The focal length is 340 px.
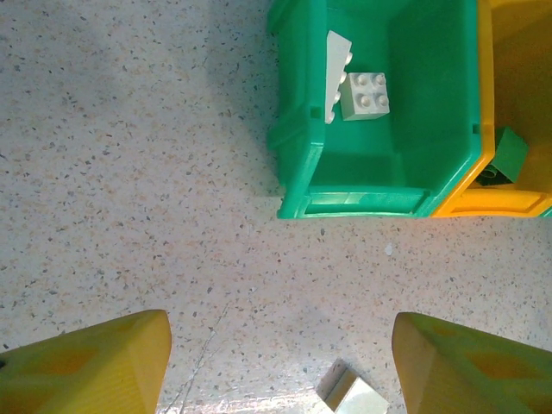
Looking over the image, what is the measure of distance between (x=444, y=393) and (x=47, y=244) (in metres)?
0.221

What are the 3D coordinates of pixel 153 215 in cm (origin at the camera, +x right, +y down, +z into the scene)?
(-8.2, 0.6, 22.3)

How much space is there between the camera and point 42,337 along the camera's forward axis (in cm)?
19.9

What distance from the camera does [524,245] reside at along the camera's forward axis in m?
0.333

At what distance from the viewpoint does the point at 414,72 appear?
0.261m

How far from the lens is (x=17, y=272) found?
0.197m

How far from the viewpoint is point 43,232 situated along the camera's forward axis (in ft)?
0.664

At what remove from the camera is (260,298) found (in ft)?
0.801

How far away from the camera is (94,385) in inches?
2.27

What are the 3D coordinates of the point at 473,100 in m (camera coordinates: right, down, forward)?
(0.128, -0.068, 0.215)

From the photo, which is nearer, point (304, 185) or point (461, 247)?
point (304, 185)

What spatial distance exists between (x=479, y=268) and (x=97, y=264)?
322 mm

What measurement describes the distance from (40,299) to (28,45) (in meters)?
0.155

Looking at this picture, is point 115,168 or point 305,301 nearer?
point 115,168

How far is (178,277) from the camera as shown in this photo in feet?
0.743

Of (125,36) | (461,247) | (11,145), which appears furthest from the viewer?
(461,247)

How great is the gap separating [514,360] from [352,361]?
0.220 m

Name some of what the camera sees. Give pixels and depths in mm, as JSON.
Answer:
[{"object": "small pale block", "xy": [349, 397], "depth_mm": 247}, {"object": "green bin", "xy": [293, 164], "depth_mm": 209}]
